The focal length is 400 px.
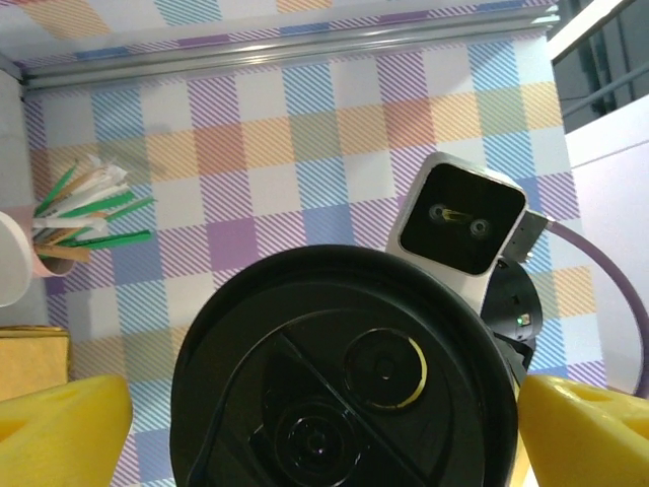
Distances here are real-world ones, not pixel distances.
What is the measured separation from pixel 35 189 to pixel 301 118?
1.628 ft

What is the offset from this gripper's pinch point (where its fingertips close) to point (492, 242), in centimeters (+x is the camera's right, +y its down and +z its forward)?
(7.2, -3.6, 7.3)

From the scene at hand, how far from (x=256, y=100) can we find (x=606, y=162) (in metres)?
1.54

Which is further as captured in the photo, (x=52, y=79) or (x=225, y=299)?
(x=52, y=79)

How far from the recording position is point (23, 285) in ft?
1.26

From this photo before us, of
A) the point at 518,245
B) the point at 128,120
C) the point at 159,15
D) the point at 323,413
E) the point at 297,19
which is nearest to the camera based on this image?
the point at 323,413

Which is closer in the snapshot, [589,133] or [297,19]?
[297,19]

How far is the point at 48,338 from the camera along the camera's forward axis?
529 millimetres

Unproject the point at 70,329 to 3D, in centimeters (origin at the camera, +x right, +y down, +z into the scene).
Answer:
(-44.2, 15.0, 70.3)

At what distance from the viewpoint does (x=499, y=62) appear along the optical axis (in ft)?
2.48

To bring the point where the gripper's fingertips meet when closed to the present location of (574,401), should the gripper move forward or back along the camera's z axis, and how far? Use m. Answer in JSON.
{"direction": "back", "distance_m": 0.017}

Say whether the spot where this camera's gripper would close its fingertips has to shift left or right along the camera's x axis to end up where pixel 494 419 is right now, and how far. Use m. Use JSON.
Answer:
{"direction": "right", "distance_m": 0.038}

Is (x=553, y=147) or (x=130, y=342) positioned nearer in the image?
(x=130, y=342)

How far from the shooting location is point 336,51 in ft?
2.39

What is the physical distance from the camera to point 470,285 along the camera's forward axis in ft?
0.56

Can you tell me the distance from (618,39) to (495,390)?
10.277 ft

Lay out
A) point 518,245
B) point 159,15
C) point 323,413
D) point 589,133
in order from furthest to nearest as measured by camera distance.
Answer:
point 589,133
point 159,15
point 518,245
point 323,413

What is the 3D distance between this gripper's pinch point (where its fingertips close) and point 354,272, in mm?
30

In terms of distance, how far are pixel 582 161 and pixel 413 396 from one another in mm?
2080

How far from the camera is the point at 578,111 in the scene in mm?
2512

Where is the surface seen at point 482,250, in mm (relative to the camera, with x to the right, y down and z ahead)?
(69, 2, 167)

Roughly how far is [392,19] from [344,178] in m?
0.30

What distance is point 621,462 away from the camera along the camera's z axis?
0.06m

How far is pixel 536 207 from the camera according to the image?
0.75 metres

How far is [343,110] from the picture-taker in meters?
0.74

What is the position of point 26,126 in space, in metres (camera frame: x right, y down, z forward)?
(-0.526, -0.214, 0.710)
